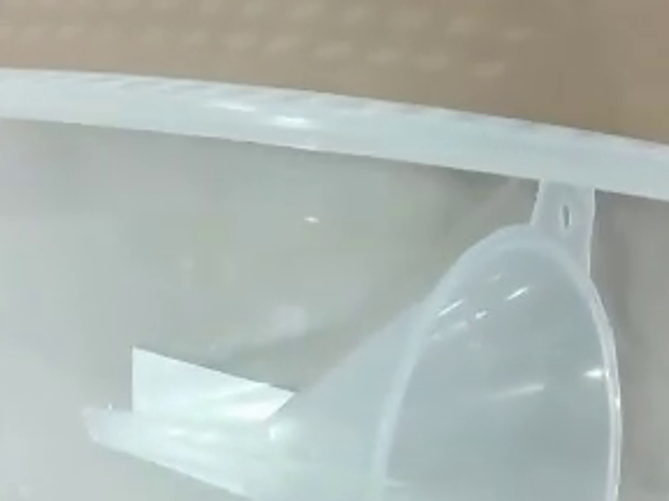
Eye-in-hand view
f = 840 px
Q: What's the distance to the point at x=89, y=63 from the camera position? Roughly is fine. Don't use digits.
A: Twenty-one centimetres.
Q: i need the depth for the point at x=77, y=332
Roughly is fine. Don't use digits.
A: Twenty-four centimetres.
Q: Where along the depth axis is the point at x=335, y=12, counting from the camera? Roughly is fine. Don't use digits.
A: Nineteen centimetres.
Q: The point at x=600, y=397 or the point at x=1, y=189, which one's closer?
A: The point at x=600, y=397.
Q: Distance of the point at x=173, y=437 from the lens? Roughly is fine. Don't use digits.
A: Twenty-four centimetres.
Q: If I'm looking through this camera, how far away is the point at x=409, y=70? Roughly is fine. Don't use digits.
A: Nineteen centimetres.
